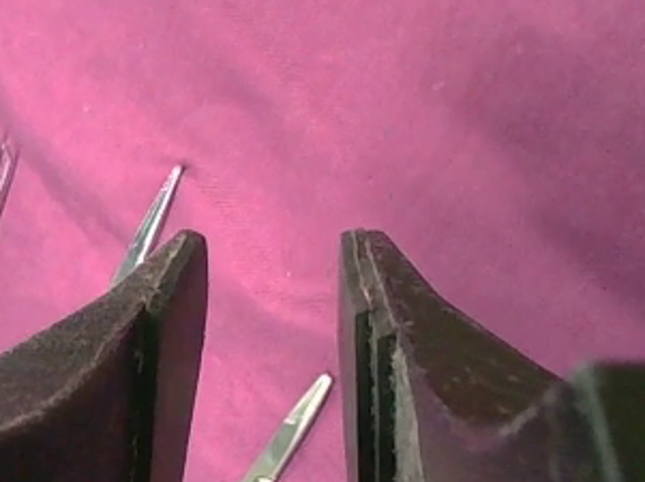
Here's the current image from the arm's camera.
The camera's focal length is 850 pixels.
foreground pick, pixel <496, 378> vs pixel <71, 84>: Pixel <496, 378>.
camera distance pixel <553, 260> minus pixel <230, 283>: -63 mm.
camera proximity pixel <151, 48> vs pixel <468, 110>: Pixel <468, 110>.
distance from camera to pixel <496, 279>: 202 mm.
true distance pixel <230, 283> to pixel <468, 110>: 95 mm.
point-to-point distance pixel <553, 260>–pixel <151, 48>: 141 mm.
